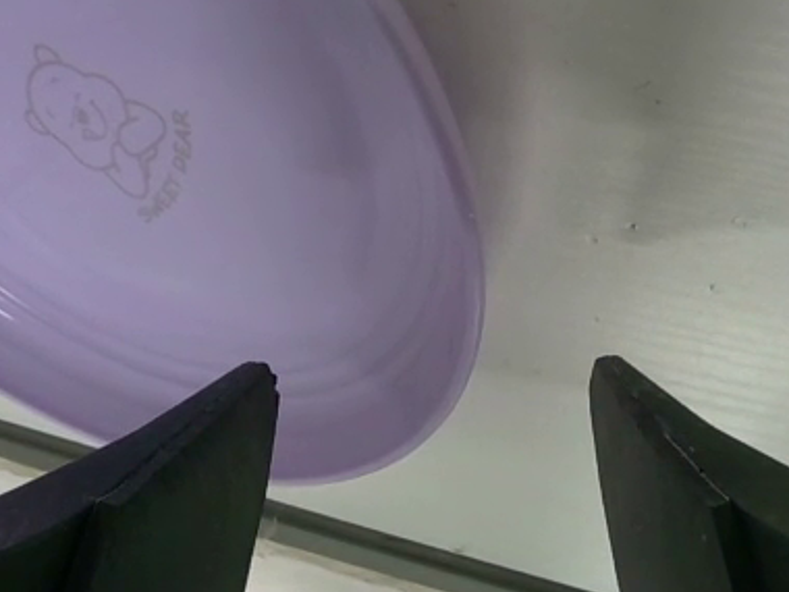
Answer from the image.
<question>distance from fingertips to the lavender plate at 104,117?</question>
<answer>9.9 cm</answer>
